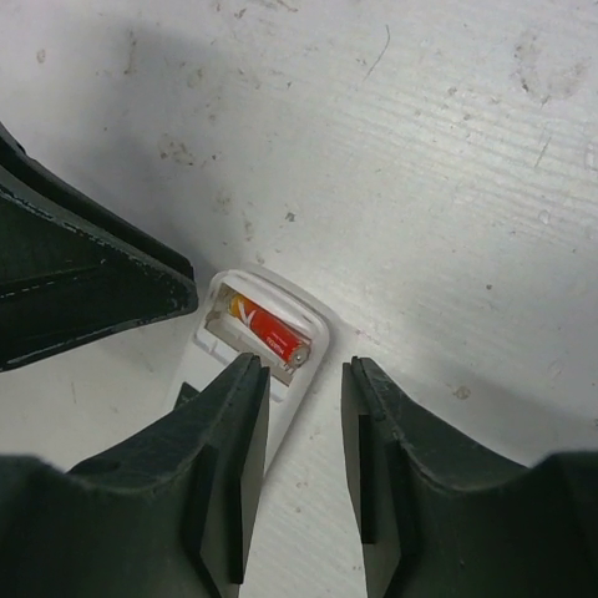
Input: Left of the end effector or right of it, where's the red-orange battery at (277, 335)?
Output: To bring the tool in line with the red-orange battery at (277, 335), nudge it left.
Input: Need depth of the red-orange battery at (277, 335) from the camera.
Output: The camera is separated from the red-orange battery at (277, 335) by 202 millimetres.
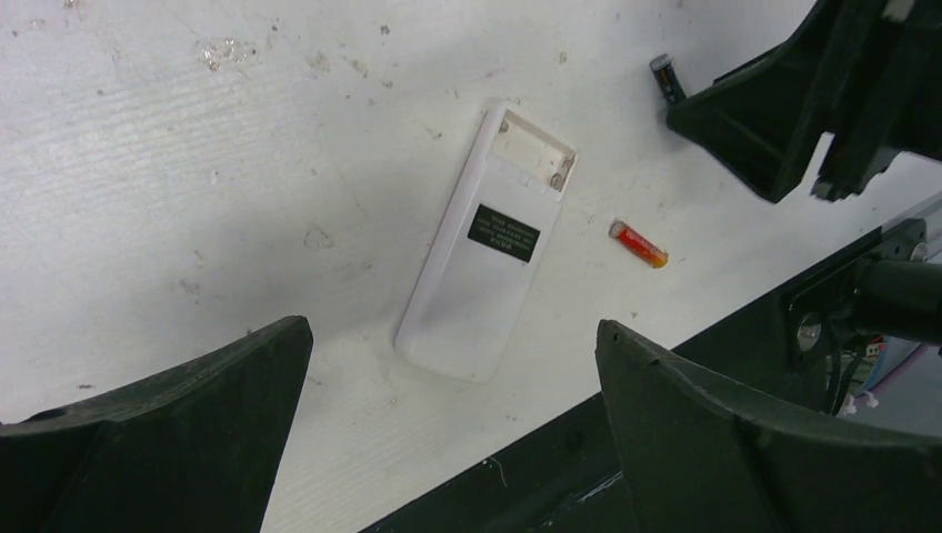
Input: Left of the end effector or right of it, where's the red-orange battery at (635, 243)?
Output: To bring the tool in line with the red-orange battery at (635, 243), nudge it right.
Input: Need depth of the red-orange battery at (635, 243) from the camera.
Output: The camera is separated from the red-orange battery at (635, 243) by 280 millimetres.
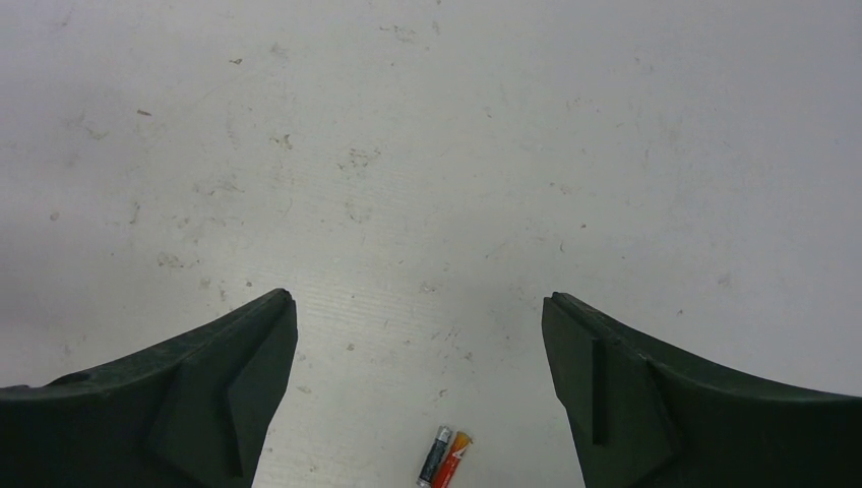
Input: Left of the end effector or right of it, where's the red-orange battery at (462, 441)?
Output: To bring the tool in line with the red-orange battery at (462, 441), nudge it right.
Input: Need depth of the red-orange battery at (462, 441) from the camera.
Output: The camera is separated from the red-orange battery at (462, 441) by 315 millimetres.
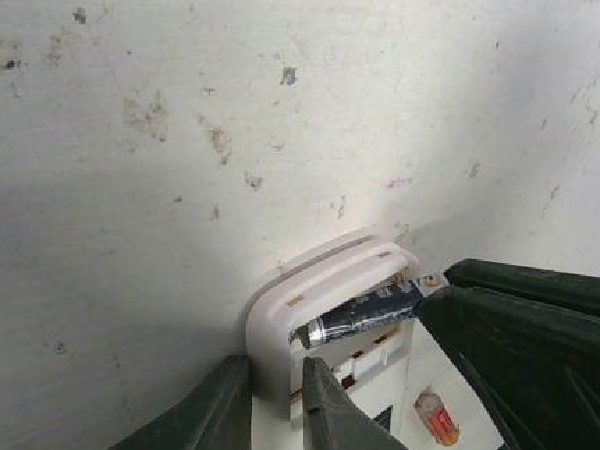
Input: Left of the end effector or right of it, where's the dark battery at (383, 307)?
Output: To bring the tool in line with the dark battery at (383, 307), nudge it right.
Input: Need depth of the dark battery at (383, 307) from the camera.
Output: The camera is separated from the dark battery at (383, 307) by 158 millimetres.
